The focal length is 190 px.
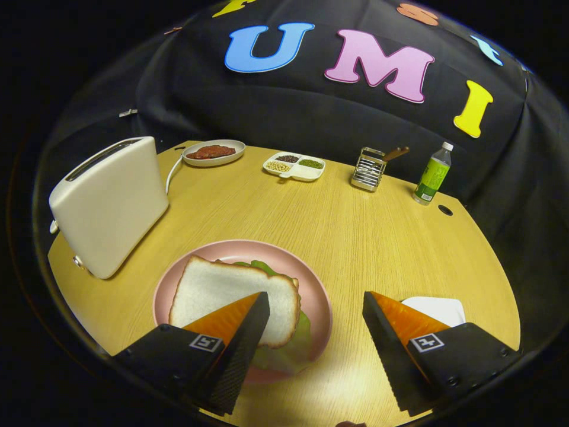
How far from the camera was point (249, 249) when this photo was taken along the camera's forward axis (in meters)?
0.256

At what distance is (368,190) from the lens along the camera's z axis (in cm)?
47.0

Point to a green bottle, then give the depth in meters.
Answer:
(432, 175), 0.392 meters

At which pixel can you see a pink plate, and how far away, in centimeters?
(315, 296), 20.6 centimeters

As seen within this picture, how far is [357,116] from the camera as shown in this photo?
0.529 metres

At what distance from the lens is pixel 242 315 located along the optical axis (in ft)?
0.355

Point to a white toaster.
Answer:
[111,204]

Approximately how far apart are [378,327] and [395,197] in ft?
1.511

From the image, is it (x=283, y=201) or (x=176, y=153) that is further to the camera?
(x=176, y=153)

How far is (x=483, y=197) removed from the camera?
517 mm

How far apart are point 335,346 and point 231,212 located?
292 mm

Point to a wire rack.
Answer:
(370, 169)

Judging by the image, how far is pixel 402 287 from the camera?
0.230 meters

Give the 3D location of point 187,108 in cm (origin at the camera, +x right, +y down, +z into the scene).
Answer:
(-45.4, -52.2, 65.2)

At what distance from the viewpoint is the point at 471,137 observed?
410 mm

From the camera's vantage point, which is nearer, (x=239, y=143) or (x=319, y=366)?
(x=319, y=366)

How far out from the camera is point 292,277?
0.770 ft

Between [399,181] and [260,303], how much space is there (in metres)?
0.607

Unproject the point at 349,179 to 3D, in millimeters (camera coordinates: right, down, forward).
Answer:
(178, -111, 512)

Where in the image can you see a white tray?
[440,308]

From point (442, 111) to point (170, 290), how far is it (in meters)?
0.863
